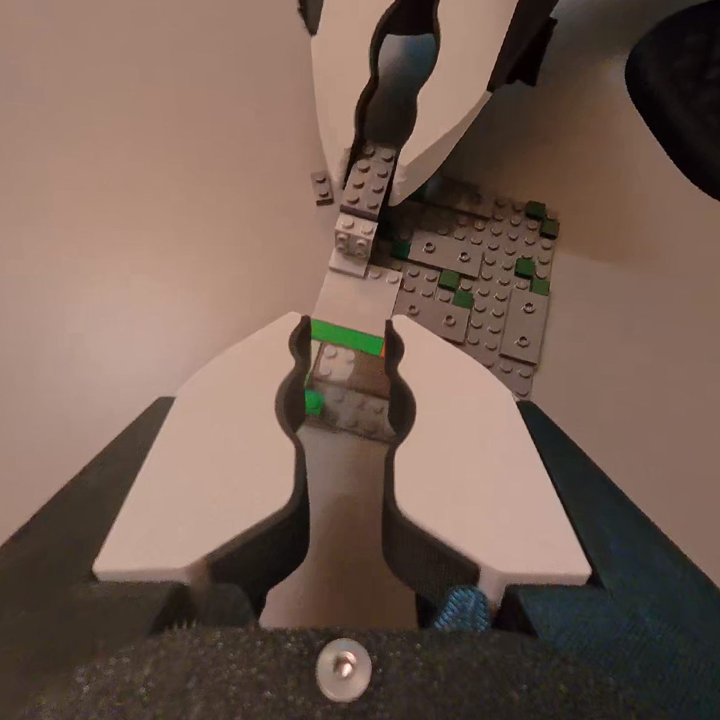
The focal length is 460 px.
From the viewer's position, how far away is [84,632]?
55mm

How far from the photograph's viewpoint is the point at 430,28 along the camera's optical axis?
21.9 centimetres

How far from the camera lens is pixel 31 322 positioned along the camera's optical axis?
7.60 inches

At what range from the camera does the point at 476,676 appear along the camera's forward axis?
5.0 centimetres

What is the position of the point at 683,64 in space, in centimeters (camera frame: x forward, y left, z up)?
(23.7, -16.5, 15.3)

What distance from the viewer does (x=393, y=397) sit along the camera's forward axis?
0.335ft

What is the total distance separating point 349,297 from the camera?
0.664ft

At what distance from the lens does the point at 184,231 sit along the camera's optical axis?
0.691 ft

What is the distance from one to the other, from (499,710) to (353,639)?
0.02 m

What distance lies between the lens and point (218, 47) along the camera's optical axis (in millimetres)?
245

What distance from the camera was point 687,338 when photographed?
21.1 cm

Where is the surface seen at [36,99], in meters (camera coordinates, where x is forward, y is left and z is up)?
(0.227, 0.165, 0.133)

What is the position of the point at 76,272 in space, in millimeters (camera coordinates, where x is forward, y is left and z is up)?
(201, 127, 39)

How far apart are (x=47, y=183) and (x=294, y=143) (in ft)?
0.39
